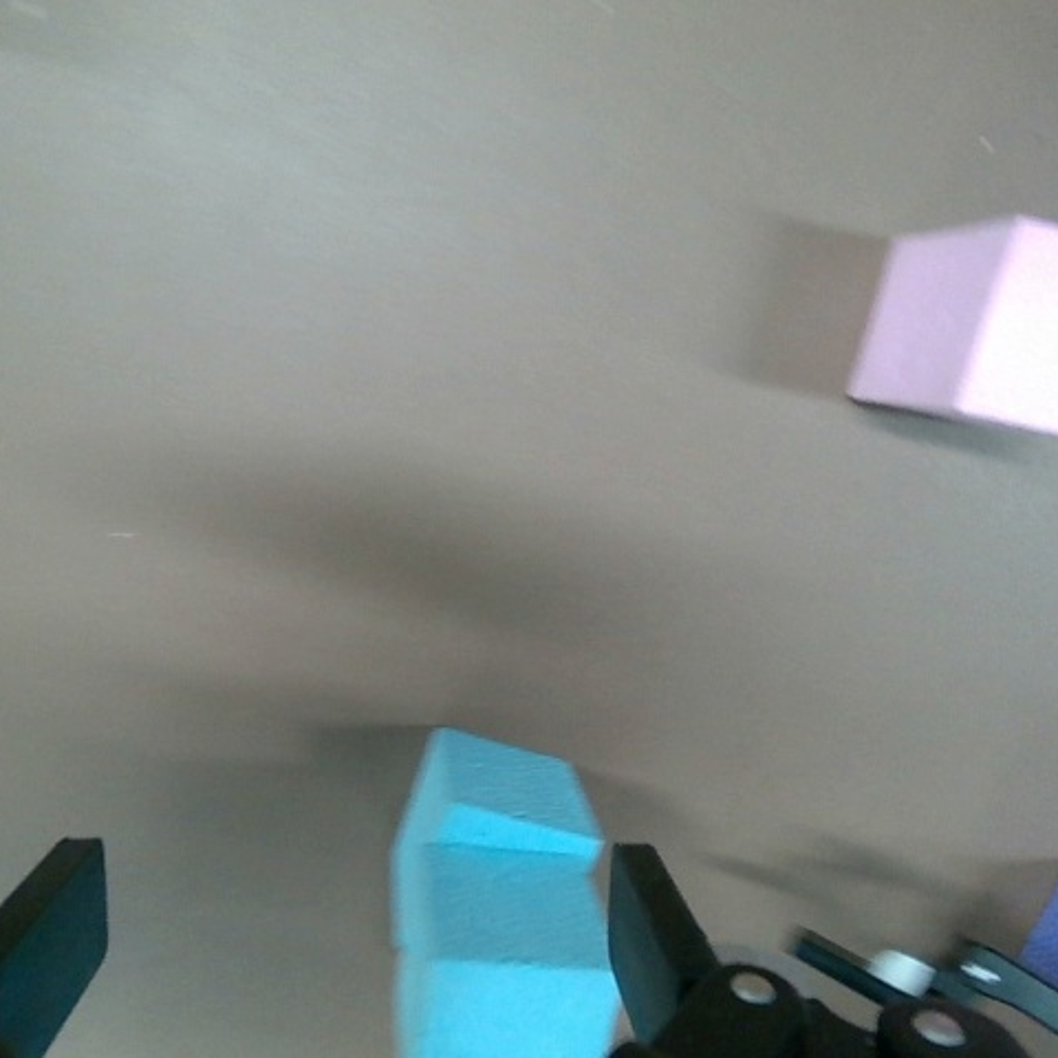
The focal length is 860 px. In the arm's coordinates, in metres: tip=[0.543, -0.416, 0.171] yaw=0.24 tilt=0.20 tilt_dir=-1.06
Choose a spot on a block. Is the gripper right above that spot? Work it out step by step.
Block: pixel (992, 314)
Going straight down, the gripper lands at: (361, 570)
Error right in the image: about 0.197 m
Error up in the image: about 0.096 m
Image right, in the arm's axes = (cos(yaw), sin(yaw)) = (cos(0.24), sin(0.24)) = (0.971, 0.238)
Image up, in the arm's axes = (-sin(yaw), cos(yaw)) = (-0.238, 0.971)
Move = error right * image right + error up * image up = 0.197 * (0.971, 0.238) + 0.096 * (-0.238, 0.971) = (0.168, 0.140) m
New position = tip + move = (0.543, -0.416) + (0.168, 0.140) = (0.711, -0.276) m
Length of the move = sqrt(0.168^2 + 0.140^2) = 0.219 m
Lined up (within 0.02 m)? 0.219 >= 0.02, so no
